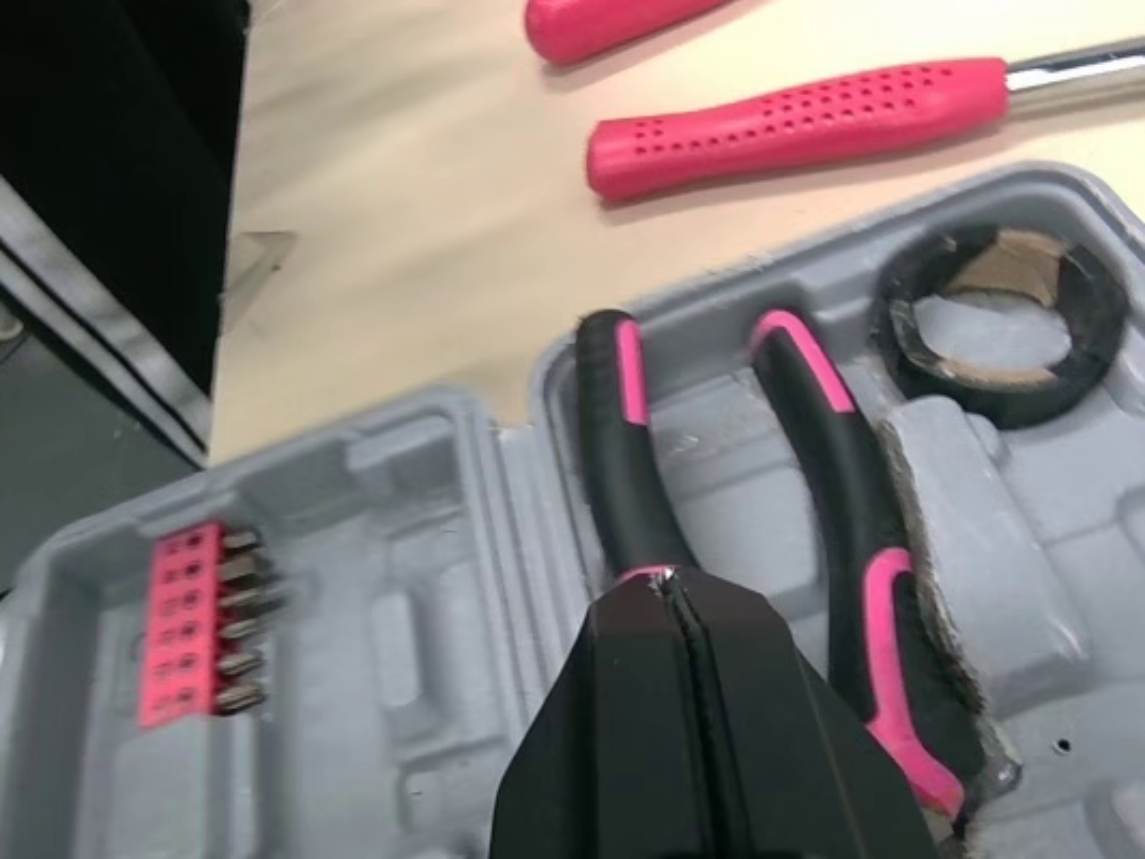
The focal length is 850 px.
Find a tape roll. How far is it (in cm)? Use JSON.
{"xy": [1038, 267], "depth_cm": 17.1}
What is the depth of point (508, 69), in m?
0.301
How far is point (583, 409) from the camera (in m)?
0.169
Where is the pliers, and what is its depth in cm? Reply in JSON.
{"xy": [886, 671], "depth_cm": 12.8}
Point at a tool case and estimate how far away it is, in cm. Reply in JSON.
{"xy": [428, 531], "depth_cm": 18.7}
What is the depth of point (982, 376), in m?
0.157
